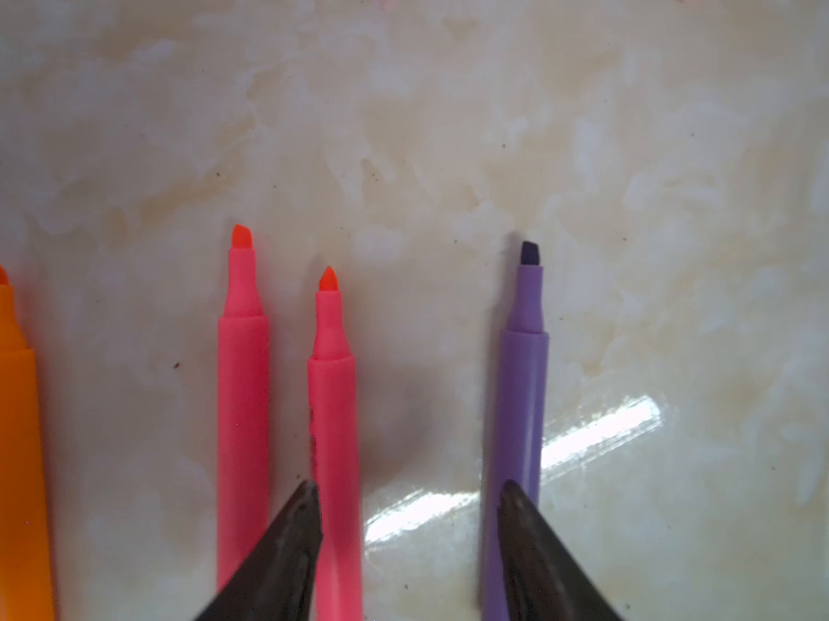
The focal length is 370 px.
Prompt: right or left: where does the purple pen @ 524,339 have to go to get to the pink pen @ 243,385?
Response: left

Prompt: In the image, which vertical direction moves the gripper away from the pink pen @ 243,385?
Response: down

Prompt: Does a 6 cm forward stroke of the gripper leave the fingertips short of the purple pen @ 524,339?
Response: no

